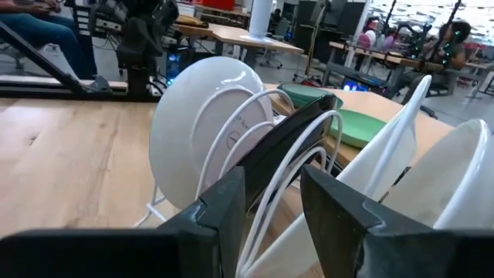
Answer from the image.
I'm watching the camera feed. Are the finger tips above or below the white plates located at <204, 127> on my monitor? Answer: Below.
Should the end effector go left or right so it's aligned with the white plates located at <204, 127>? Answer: left
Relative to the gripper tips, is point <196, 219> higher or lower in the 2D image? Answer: Lower.
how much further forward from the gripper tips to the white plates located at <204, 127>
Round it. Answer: Approx. 14cm.
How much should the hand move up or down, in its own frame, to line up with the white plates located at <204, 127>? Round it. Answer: Down 2cm.
